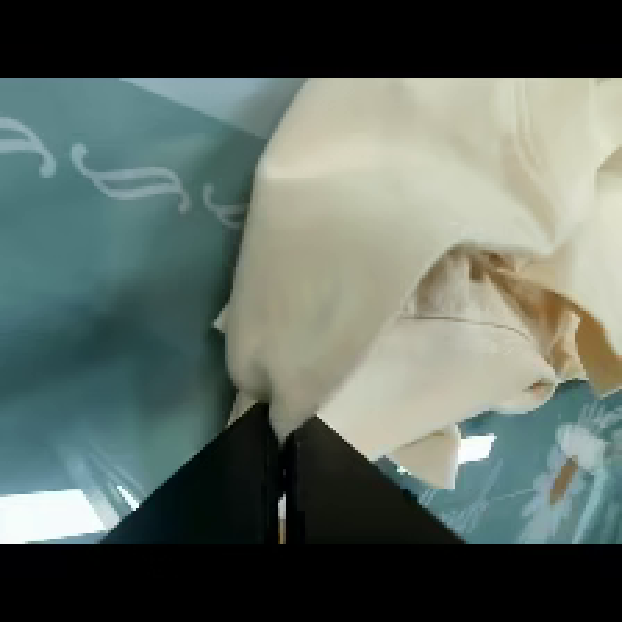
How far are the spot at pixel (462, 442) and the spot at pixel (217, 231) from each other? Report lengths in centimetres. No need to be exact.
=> 21 cm
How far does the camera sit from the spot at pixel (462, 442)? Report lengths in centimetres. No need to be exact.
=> 32 cm
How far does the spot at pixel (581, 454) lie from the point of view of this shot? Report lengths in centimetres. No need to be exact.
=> 46 cm
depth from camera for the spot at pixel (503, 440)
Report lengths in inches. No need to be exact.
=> 14 in
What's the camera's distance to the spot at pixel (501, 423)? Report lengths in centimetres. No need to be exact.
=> 34 cm
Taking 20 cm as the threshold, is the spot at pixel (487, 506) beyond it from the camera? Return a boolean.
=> true
